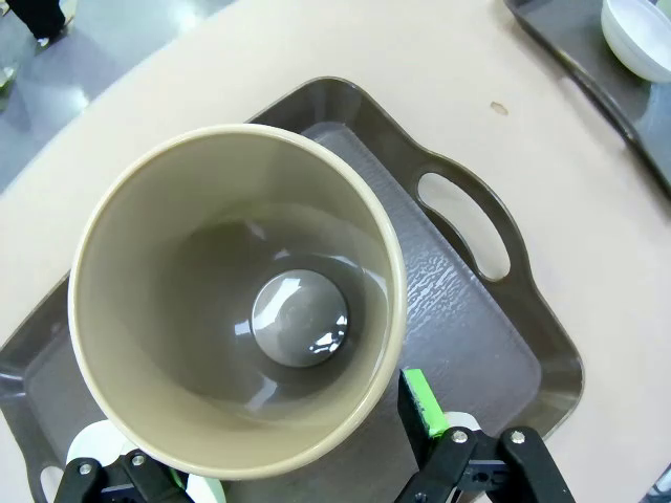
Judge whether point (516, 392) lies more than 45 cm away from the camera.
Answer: no
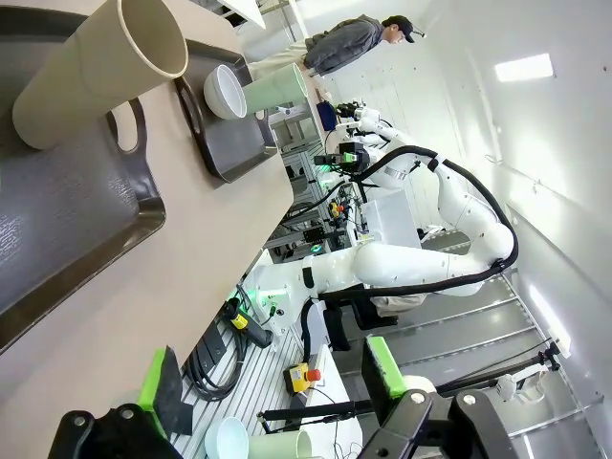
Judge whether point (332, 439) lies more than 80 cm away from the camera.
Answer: yes
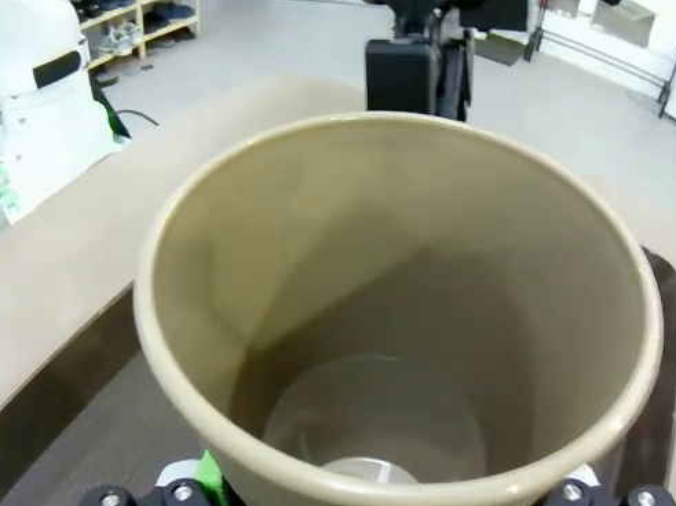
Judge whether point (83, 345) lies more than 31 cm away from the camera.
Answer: no
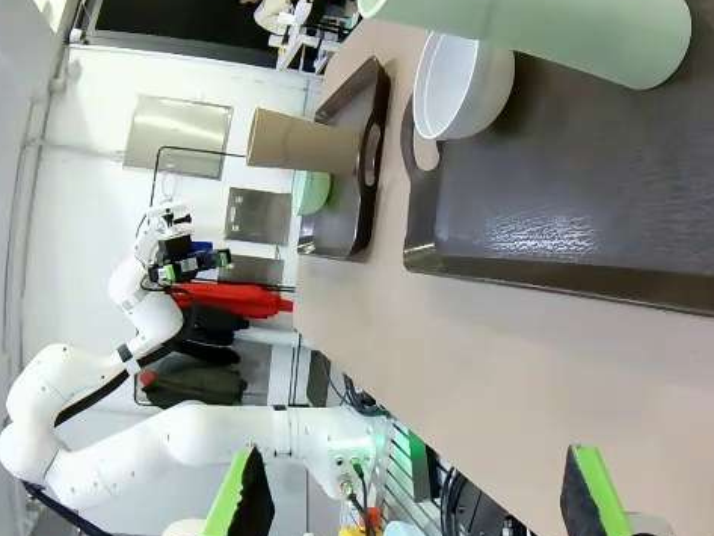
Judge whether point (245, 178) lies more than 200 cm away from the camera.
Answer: yes
